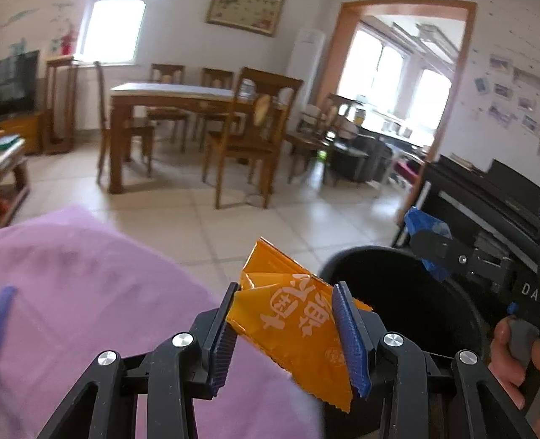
please estimate depth for the point at column 485, row 210
No need to be exact.
=> 113 centimeters
Tell me the distance from the viewpoint to the purple cloth seen at column 114, row 284. No need to be exact.
=> 24 centimeters
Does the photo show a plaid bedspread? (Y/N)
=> N
For this image, determine the depth of the point at column 303, row 261. No need to be exact.
=> 156 centimeters
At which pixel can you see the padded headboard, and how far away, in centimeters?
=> no padded headboard in this image
Where in the image can you see an orange snack wrapper?
=> column 295, row 326
